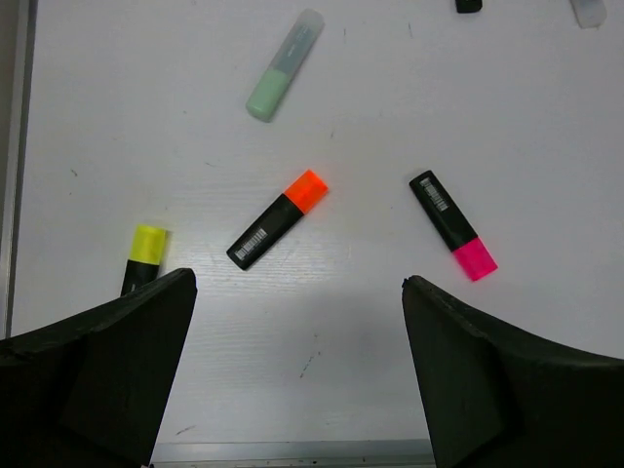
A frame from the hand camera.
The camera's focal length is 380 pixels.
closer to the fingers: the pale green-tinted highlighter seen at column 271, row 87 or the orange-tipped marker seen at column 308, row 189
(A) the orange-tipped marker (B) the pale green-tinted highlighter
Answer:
(A)
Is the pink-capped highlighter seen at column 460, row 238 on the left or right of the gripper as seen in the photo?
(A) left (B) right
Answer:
(B)
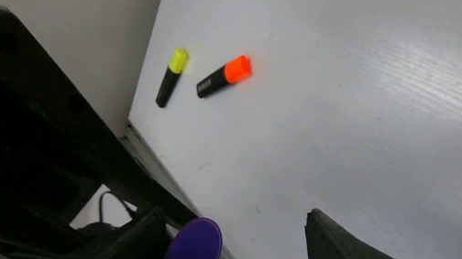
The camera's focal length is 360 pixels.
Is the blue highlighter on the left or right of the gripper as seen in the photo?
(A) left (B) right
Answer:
(A)
